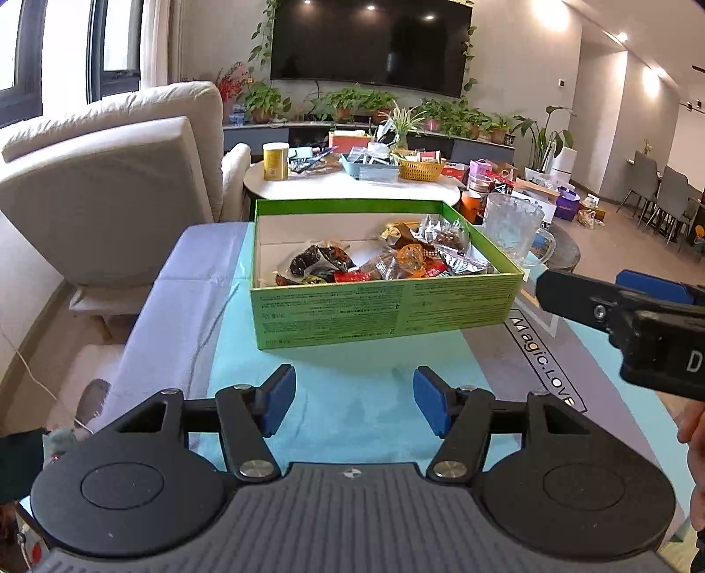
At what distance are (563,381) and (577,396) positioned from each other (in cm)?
2.4

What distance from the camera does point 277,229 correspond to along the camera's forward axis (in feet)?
1.443

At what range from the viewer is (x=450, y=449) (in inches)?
2.64

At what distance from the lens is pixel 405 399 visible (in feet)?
0.863

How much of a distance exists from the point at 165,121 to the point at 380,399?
58.1 cm

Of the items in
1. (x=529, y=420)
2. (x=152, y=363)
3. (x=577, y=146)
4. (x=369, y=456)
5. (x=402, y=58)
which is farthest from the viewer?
(x=577, y=146)

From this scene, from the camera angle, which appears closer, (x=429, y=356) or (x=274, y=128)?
(x=429, y=356)

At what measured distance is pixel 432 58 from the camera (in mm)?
2108

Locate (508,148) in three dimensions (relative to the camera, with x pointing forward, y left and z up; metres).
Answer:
(2.509, -1.409, 1.322)

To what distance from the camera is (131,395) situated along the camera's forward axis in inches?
9.01

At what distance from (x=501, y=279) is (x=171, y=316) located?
0.347m

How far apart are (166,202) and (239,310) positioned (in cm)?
41.7

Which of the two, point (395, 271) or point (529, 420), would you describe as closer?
point (529, 420)

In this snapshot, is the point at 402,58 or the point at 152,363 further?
the point at 402,58

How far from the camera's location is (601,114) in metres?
2.664

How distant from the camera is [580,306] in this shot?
11.2 cm

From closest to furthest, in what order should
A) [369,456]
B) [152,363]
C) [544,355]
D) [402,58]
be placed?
[369,456] → [152,363] → [544,355] → [402,58]

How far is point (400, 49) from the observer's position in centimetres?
203.6

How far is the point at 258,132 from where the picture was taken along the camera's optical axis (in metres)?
2.109

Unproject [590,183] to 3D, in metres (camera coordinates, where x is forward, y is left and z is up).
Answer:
(3.181, -3.021, 1.427)

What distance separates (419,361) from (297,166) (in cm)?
93.3

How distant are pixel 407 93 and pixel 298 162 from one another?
1838mm

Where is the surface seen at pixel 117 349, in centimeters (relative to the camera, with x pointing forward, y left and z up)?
(87.4, 76.7, -17.4)
